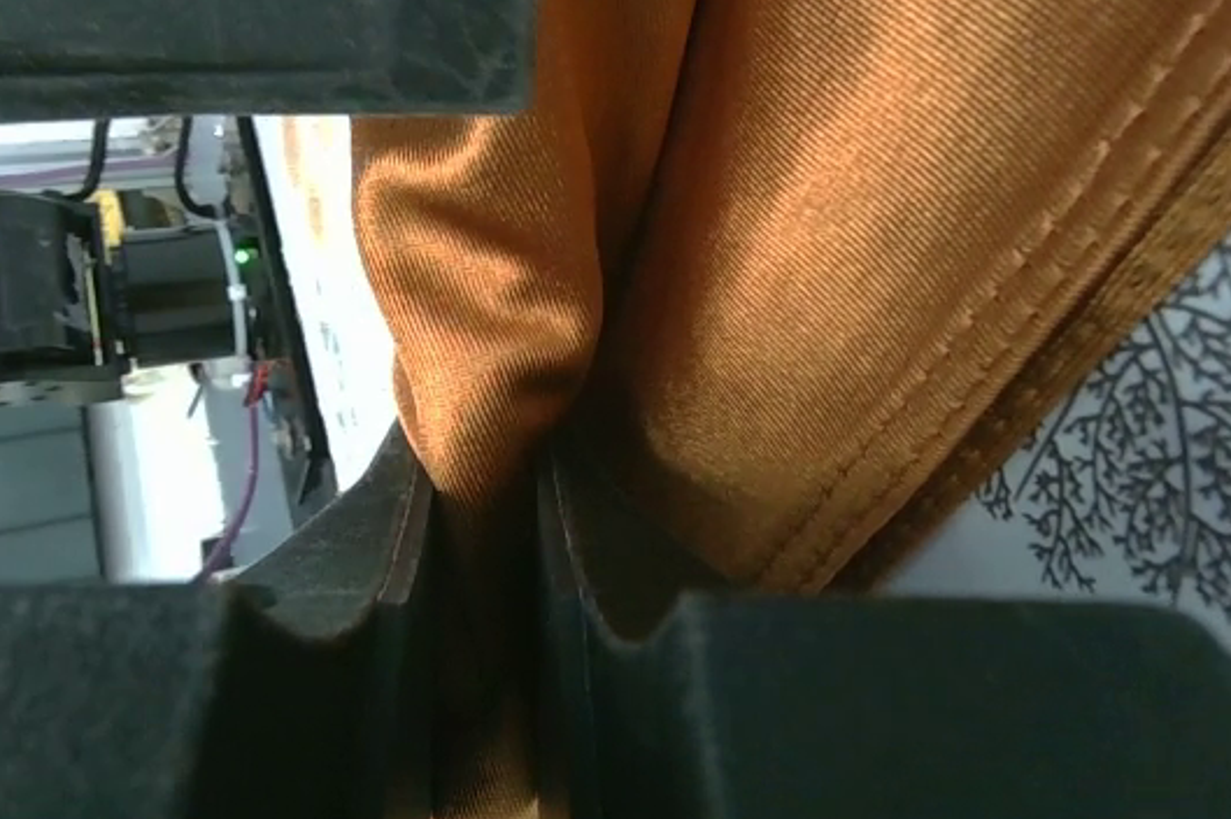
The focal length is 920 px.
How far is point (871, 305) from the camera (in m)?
0.086
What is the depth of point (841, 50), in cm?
8.5
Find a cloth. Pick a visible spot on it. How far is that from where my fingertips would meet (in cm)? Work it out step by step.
Where the fingertips would meet: pixel (492, 423), depth ≈ 14.9 cm
Cloth: pixel (890, 40), depth ≈ 8.0 cm
Forward = object depth - fingertip depth = 8.0 - 14.9 = -6.9 cm
Right of the fingertips ≈ 3.6 cm
Down from the fingertips ≈ -4.2 cm
Total distance = √(forward² + right² + down²) = √((-6.9)² + 3.6² + (-4.2)²) = 8.8 cm
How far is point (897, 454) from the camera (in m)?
0.087
